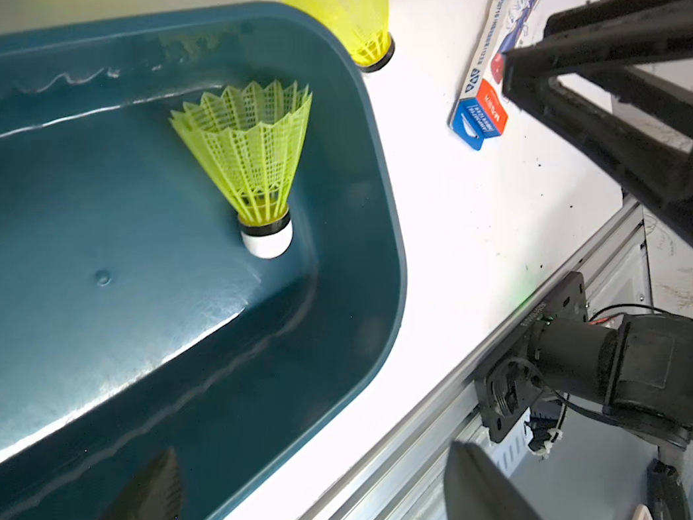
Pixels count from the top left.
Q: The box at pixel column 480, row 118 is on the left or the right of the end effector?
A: right
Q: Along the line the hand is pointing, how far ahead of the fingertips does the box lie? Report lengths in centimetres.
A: roughly 28.5 cm
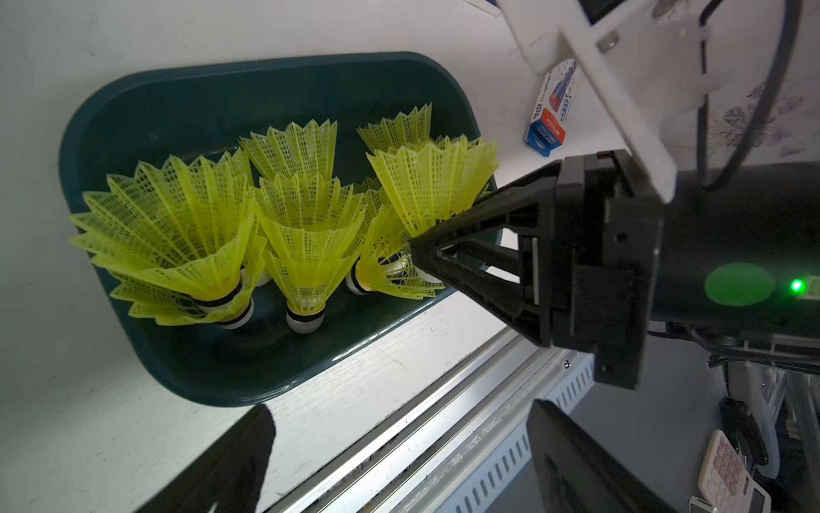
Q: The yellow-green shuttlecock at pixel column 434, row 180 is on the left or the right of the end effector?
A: right
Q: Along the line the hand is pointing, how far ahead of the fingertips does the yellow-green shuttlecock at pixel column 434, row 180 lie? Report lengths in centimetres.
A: roughly 9.5 cm
